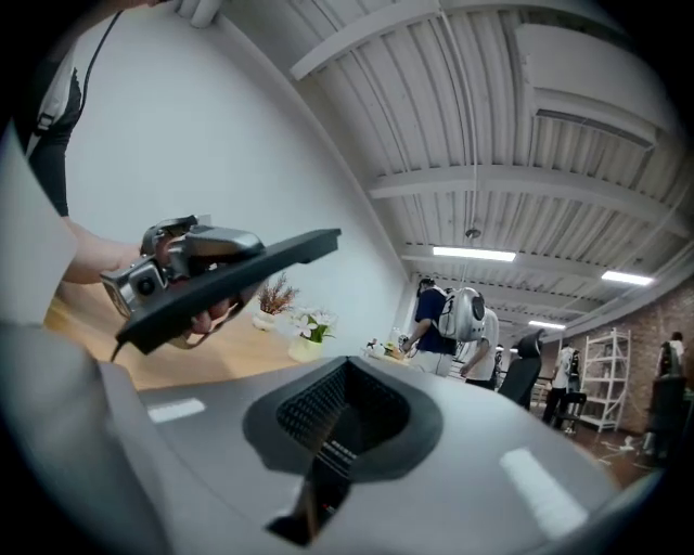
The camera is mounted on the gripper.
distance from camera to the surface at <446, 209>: 7.4 feet
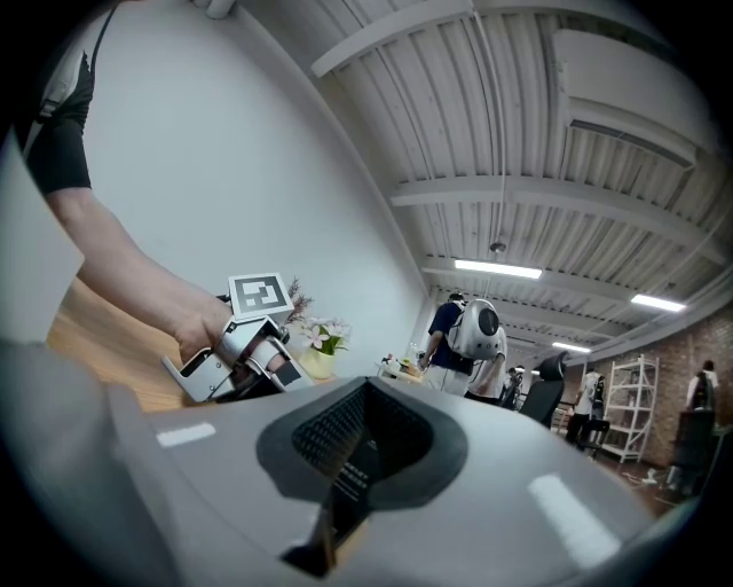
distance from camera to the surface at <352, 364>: 7.8 feet
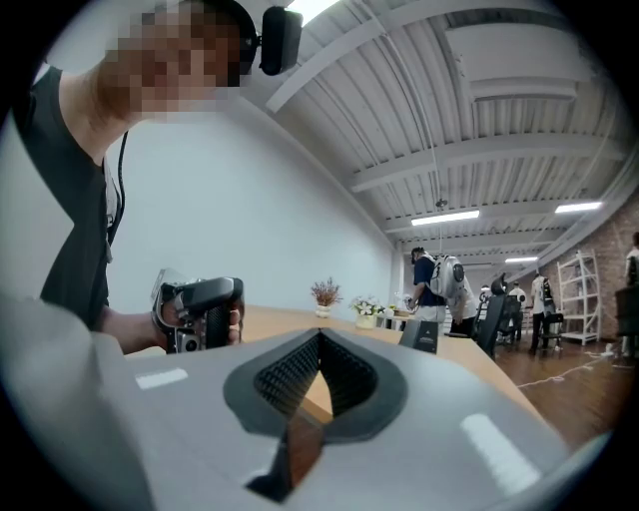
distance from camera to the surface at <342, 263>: 7.9 feet
